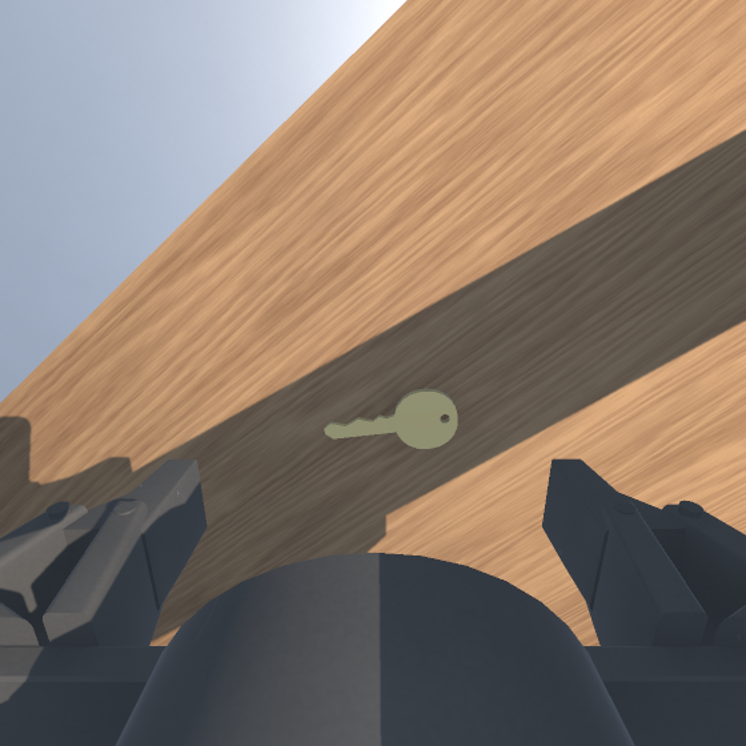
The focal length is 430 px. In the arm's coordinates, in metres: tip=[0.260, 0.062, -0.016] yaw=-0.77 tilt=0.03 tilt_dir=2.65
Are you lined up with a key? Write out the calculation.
Key: pixel (408, 421)
Where the gripper would land: (377, 414)
Offset right in the image ~ 0.013 m
Offset up in the image ~ -0.002 m
Image right, in the arm's axes = (cos(yaw), sin(yaw)) = (cos(-0.77), sin(-0.77)) = (0.718, -0.696)
Image up, in the arm's axes = (-sin(yaw), cos(yaw)) = (0.696, 0.718)
Move = offset right * image right + offset up * image up = 0.013 * (0.718, -0.696) + (-0.002) * (0.696, 0.718) = (0.008, -0.010) m
Target = tip + move = (0.260, 0.062) + (0.008, -0.010) = (0.268, 0.052) m
Length of the move = sqrt(0.008**2 + (-0.010)**2) = 0.013 m
Lined up (within 0.02 m)? 0.013 < 0.02, so yes
